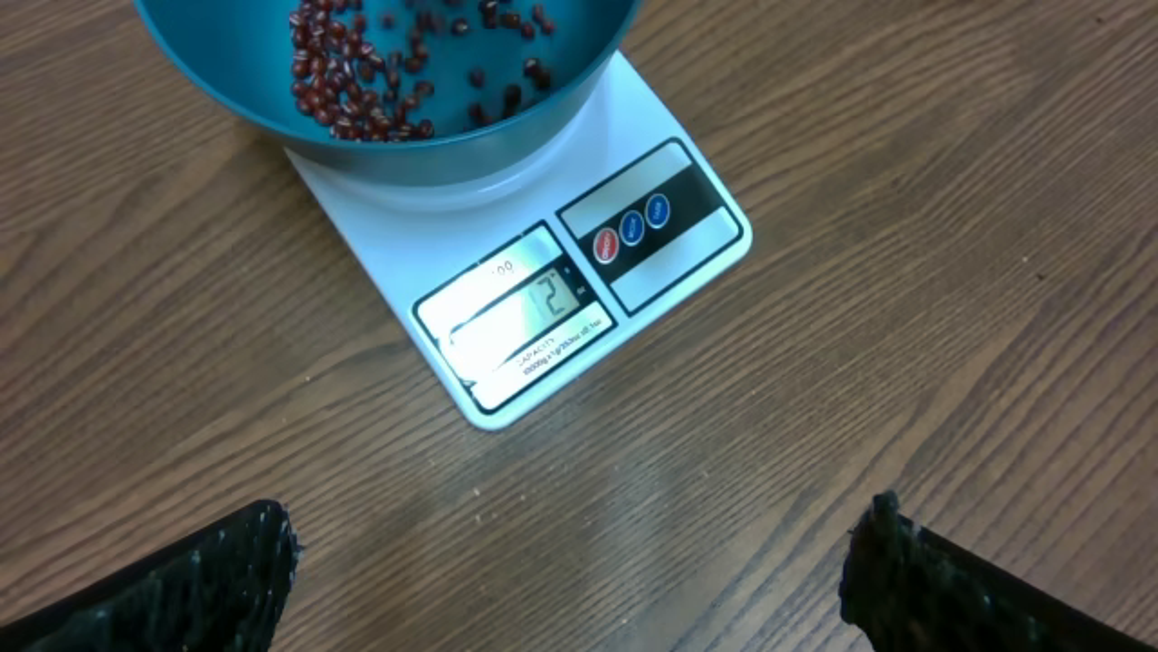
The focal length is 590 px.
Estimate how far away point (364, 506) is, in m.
0.24
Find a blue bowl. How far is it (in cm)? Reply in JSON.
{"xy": [223, 37], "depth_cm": 20.7}
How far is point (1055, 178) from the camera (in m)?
0.30
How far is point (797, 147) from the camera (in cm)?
29.5
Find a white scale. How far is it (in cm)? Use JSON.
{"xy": [529, 261], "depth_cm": 24.9}
